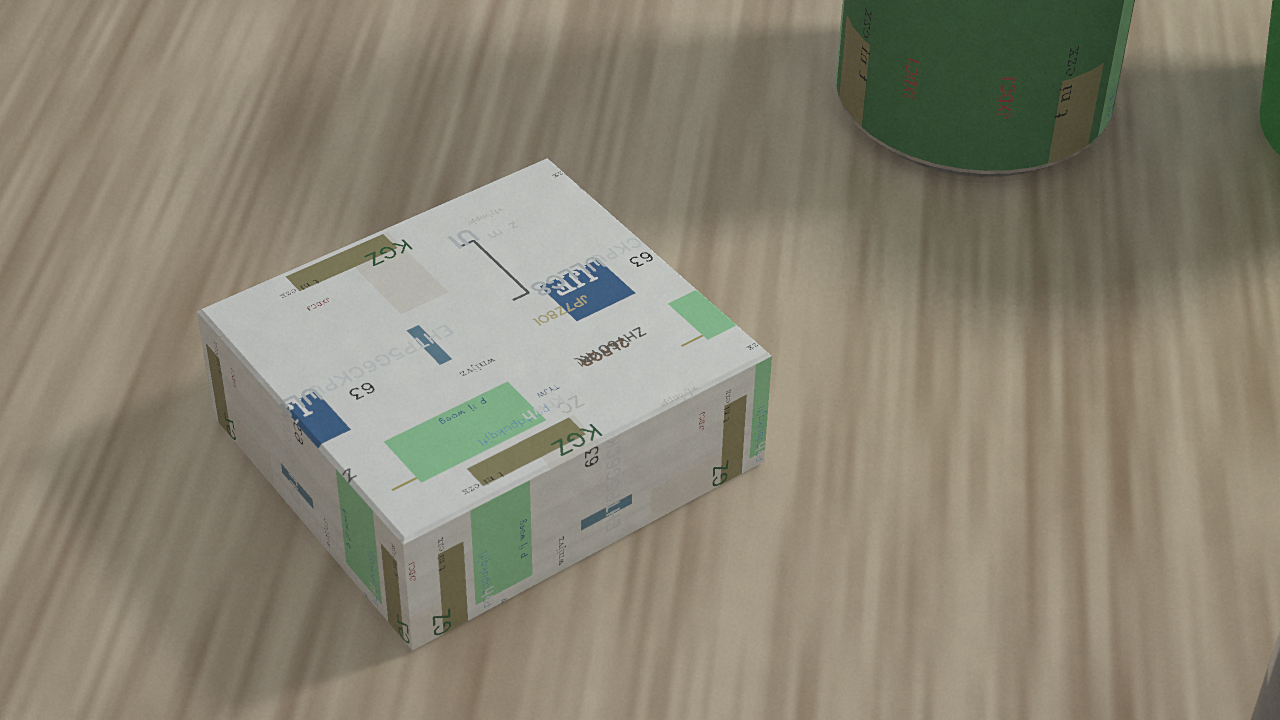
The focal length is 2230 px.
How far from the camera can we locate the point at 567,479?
407mm

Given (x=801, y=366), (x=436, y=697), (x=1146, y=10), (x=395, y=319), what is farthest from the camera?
(x=1146, y=10)

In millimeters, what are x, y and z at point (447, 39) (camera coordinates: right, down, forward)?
(-47, -79, 550)

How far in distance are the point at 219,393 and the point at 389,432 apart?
0.051 metres

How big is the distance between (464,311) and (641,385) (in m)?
0.040

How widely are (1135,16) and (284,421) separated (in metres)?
0.260

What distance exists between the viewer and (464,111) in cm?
52.9

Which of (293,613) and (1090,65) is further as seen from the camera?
(1090,65)

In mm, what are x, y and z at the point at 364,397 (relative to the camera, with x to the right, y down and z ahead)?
(-51, 7, 414)

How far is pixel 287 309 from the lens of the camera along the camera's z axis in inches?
16.99

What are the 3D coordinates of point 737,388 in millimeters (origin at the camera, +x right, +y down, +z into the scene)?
(19, 5, 424)

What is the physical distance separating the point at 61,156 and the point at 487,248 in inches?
4.97

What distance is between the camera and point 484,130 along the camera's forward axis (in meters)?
0.524

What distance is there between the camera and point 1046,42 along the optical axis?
48.4cm

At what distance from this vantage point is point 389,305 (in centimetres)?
43.3

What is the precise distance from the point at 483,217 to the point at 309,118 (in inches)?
3.59

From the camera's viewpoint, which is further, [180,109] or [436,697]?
[180,109]

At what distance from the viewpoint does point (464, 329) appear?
0.428 metres

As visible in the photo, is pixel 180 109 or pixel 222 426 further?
pixel 180 109

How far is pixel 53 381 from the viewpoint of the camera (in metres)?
0.460

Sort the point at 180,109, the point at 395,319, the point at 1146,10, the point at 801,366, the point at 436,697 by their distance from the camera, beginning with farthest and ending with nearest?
the point at 1146,10 > the point at 180,109 > the point at 801,366 > the point at 395,319 > the point at 436,697

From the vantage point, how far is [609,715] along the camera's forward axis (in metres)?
0.399
